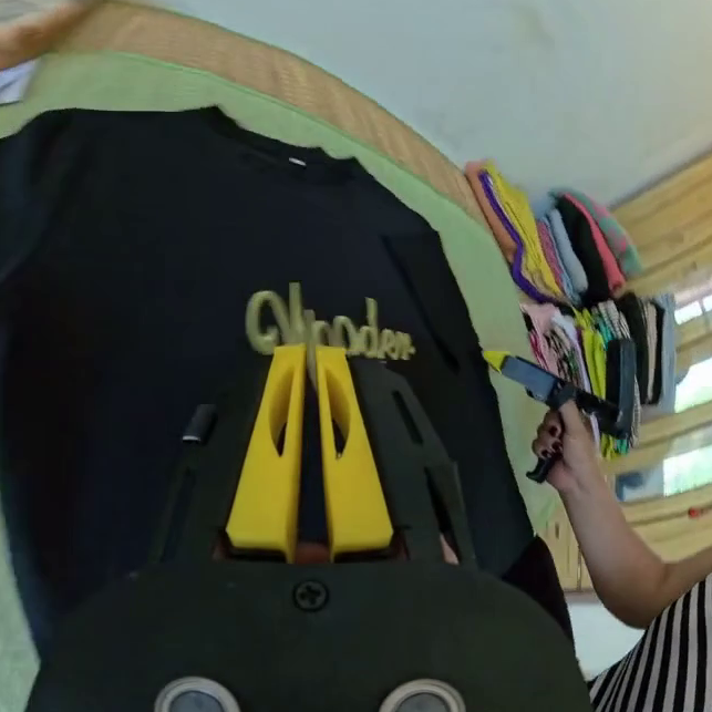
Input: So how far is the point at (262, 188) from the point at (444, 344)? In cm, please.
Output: 33.4
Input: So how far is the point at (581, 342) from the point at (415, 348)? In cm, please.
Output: 66.7
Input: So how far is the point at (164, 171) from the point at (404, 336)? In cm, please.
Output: 34.4
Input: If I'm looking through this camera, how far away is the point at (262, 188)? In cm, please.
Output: 32.5
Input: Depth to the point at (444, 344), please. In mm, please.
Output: 471
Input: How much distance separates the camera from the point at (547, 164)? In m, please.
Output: 1.044
